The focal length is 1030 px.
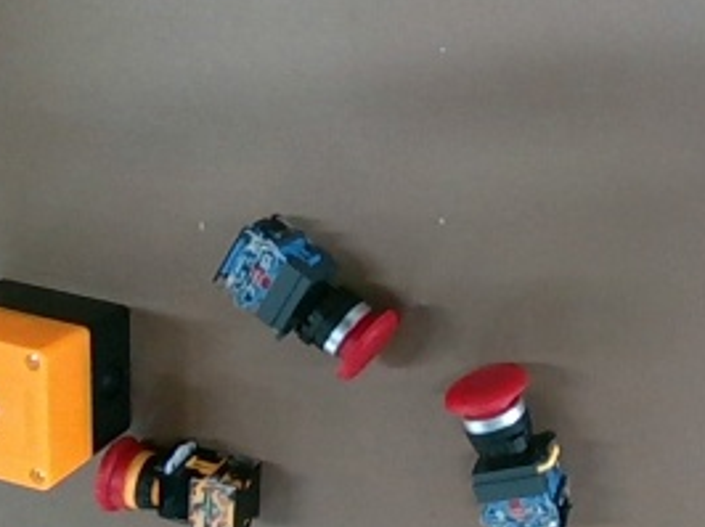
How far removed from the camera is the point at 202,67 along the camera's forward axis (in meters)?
0.480

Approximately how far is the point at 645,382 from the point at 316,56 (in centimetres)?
20.3

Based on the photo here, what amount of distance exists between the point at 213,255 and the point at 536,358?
0.534 ft

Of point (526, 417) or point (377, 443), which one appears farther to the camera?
point (377, 443)

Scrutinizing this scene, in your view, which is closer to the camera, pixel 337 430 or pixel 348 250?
pixel 348 250

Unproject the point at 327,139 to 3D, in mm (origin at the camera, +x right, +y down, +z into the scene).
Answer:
(-10, -56, 466)

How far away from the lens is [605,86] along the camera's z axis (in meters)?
0.409

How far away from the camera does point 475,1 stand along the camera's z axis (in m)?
0.421

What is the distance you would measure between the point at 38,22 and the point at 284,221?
0.150m

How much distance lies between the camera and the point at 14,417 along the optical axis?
19.71 inches

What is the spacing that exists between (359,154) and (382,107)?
25 millimetres

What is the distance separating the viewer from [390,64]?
1.454 feet

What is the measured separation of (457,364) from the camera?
0.473m

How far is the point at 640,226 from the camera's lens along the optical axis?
42.0 cm

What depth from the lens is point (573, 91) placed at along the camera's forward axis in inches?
16.33

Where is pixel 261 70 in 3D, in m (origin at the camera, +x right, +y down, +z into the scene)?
(-0.039, -0.086, 0.469)

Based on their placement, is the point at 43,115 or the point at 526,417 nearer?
the point at 526,417

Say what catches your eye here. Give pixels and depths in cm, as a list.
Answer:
- orange box (17, 385): 49.4 cm
- red buttons (356, 335): 45.8 cm
